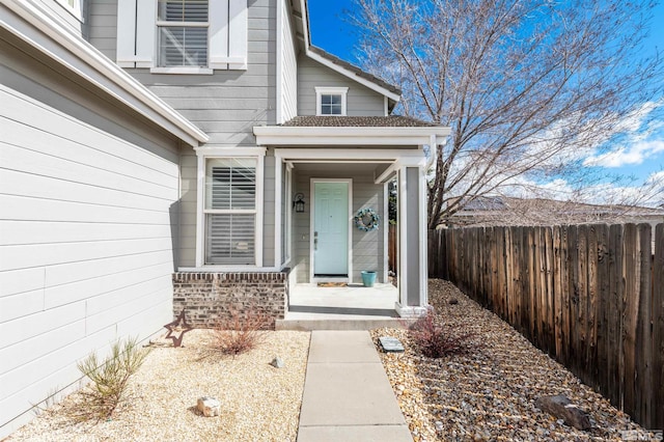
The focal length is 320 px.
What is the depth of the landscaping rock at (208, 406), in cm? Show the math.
Edge pixels: (196, 406), (220, 406)
Actual size ≈ 20.9 cm
Size in the image = 220 − 196 = 24 px
Depth = focal length × actual size / size in the image = 320 × 20.9 / 24 = 278.7 cm
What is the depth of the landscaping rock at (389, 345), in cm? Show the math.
Edge pixels: (378, 344), (402, 344)
Actual size ≈ 32.0 cm
Size in the image = 402 − 378 = 24 px
Depth = focal length × actual size / size in the image = 320 × 32.0 / 24 = 426.7 cm
